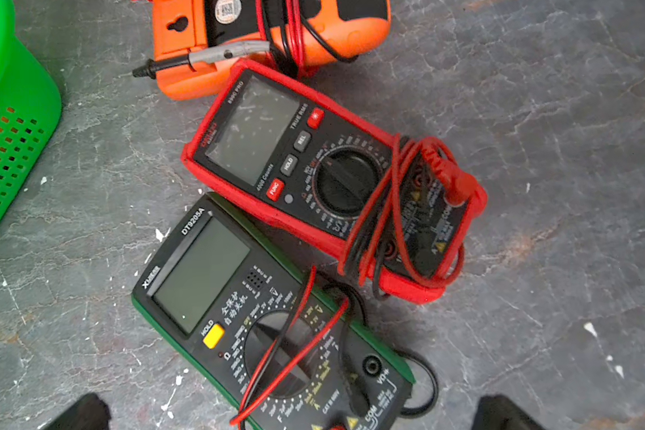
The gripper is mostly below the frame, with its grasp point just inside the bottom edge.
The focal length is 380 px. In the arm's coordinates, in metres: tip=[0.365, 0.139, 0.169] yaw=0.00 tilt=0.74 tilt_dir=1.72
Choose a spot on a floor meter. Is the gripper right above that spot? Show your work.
Floor meter: pixel (275, 352)
Spot straight below the gripper: (332, 352)
Gap right in the picture ≈ -0.031 m
Gap up in the picture ≈ 0.000 m
Picture right, in the arm's axes = (cos(yaw), sin(yaw)) = (cos(0.00), sin(0.00)) = (1.000, 0.000)
Picture up, in the arm's axes = (-sin(yaw), cos(yaw)) = (0.000, 1.000)
Move = gap right × picture right + gap up × picture up = -0.031 × (1.000, 0.000) + 0.000 × (0.000, 1.000) = (-0.031, 0.000) m
Goal = tip + move = (0.365, 0.139) + (-0.031, 0.000) = (0.334, 0.139) m
Distance to move = √((-0.031)² + 0.000²) = 0.031 m
Lined up (within 0.02 m)? 0.031 ≥ 0.02, so no
